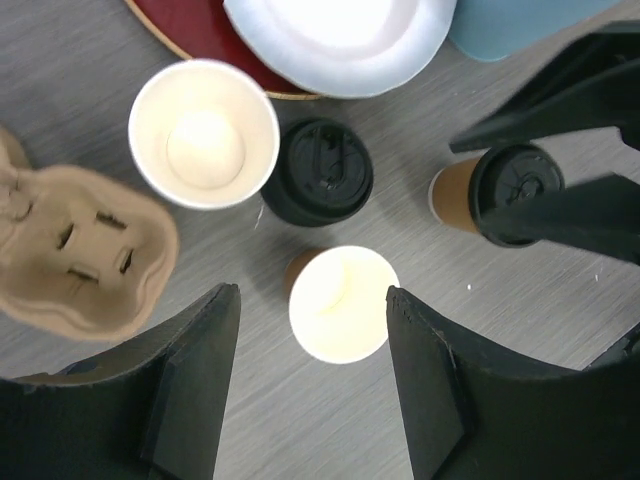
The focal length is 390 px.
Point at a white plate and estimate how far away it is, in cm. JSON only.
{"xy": [343, 49], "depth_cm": 33.8}
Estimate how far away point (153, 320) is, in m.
0.339
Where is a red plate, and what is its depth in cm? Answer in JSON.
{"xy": [194, 27], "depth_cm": 31.8}
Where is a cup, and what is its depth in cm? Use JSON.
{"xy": [203, 122], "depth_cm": 31.6}
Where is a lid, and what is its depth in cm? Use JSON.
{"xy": [512, 174], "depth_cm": 30.6}
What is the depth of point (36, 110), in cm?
29.7
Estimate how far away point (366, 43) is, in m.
0.345
